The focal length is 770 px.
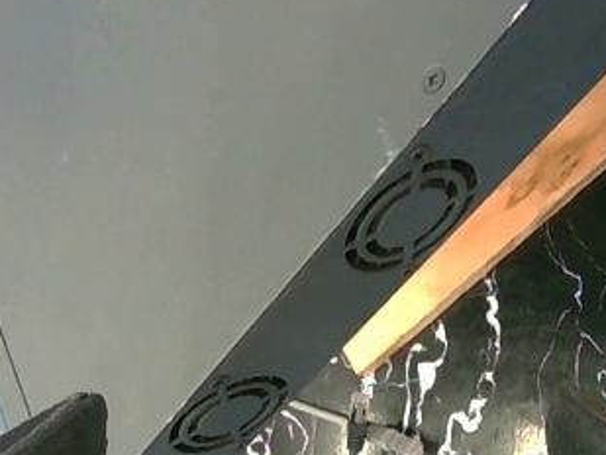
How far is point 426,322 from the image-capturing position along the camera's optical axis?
503 mm

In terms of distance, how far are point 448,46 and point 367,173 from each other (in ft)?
0.101

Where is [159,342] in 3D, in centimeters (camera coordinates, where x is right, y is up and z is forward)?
(-3.9, -3.2, 20.9)

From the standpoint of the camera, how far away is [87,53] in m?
0.255

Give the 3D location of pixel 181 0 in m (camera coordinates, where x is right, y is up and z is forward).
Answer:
(-0.034, 0.063, 0.224)

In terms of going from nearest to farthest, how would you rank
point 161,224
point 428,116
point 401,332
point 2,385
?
point 428,116, point 161,224, point 2,385, point 401,332

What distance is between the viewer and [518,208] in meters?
0.469

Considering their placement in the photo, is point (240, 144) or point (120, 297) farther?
point (120, 297)

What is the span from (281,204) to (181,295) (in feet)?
0.136

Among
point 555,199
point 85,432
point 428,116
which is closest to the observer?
point 85,432

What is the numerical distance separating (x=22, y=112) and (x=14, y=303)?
0.221 feet

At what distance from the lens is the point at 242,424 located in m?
0.224

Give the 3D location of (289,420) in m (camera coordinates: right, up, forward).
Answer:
(-0.010, -0.145, 0.567)

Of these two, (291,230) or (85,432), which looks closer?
(85,432)

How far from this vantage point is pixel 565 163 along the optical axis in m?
0.455

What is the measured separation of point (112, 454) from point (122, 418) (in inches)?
0.44

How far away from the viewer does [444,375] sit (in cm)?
49.0

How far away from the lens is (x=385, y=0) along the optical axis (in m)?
0.172

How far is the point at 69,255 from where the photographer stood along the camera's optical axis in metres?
0.246

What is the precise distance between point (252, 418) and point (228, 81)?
3.80 inches

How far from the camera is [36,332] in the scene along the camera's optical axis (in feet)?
0.834

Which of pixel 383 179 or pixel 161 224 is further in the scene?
pixel 161 224

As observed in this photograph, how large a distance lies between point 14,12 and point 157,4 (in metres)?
0.090
